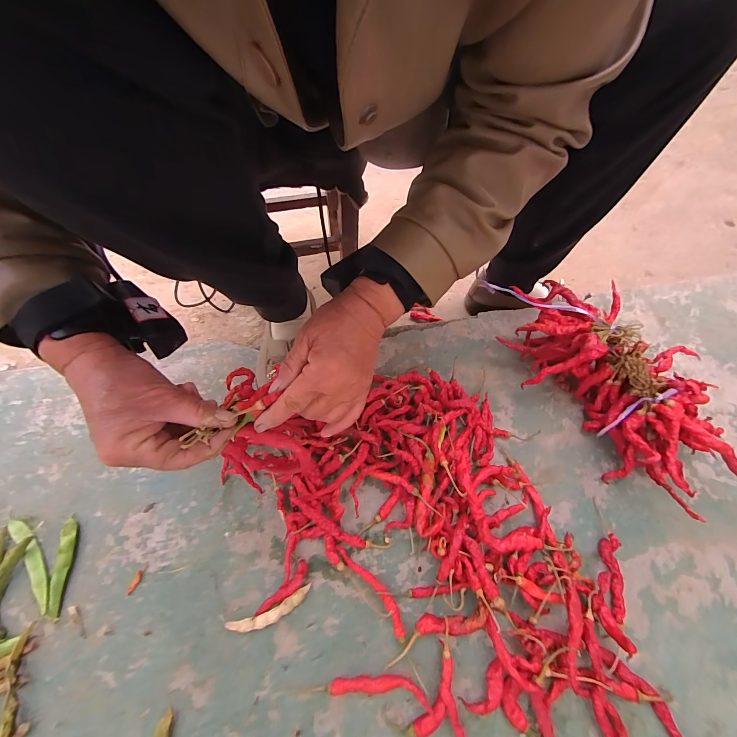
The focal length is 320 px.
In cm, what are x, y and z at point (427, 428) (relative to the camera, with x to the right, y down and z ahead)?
(7.2, 7.3, 38.4)

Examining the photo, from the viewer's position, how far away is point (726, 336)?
485 mm

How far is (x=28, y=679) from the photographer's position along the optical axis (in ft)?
0.988

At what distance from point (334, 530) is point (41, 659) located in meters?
0.305

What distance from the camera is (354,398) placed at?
26.3cm

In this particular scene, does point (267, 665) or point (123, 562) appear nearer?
point (267, 665)

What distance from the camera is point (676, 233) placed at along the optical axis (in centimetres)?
75.0

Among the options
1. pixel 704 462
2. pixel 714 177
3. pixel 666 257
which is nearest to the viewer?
pixel 704 462

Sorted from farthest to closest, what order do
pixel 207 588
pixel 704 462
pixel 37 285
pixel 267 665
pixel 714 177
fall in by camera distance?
1. pixel 714 177
2. pixel 704 462
3. pixel 207 588
4. pixel 267 665
5. pixel 37 285

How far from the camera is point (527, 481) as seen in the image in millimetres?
372

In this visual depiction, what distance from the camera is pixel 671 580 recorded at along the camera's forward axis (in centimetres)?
32.6

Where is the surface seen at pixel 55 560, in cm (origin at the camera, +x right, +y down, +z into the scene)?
(-33.6, 20.6, 33.9)

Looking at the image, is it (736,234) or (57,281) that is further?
(736,234)

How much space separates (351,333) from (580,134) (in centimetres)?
23.2

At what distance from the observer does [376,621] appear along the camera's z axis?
12.50 inches

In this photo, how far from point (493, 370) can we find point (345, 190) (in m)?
0.374

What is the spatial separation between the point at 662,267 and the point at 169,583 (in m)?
1.029

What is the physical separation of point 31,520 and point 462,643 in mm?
496

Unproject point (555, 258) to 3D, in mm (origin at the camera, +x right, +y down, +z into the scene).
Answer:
(284, -168, 481)

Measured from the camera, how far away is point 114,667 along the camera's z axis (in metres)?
0.306

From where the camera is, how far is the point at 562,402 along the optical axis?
427 millimetres

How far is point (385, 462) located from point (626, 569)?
0.276m

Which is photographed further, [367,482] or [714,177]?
[714,177]
